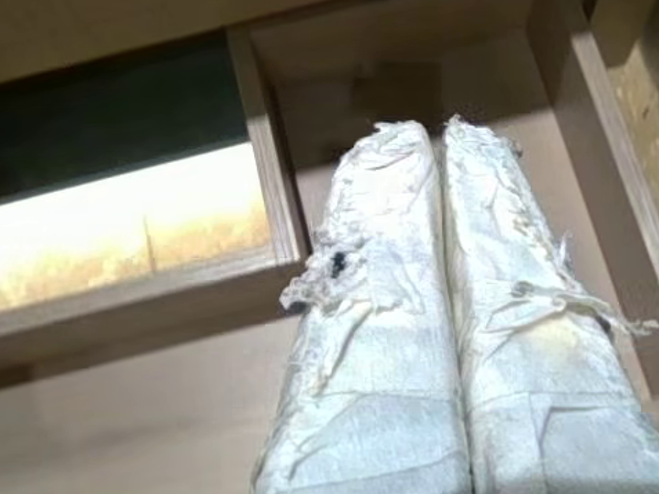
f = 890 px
The camera's distance to the surface at 2,72 comes out to 24.6 inches.
The camera's distance to the surface at 22,185 comes out to 33.3 inches.
The camera's distance to the surface at 189,249 comes out to 31.6 inches.
The camera's distance to the surface at 553,169 comes out to 30.0 inches.
The camera's distance to the surface at 622,32 comes out to 30.5 inches.
The camera's distance to the surface at 129,439 comes out to 28.9 inches.
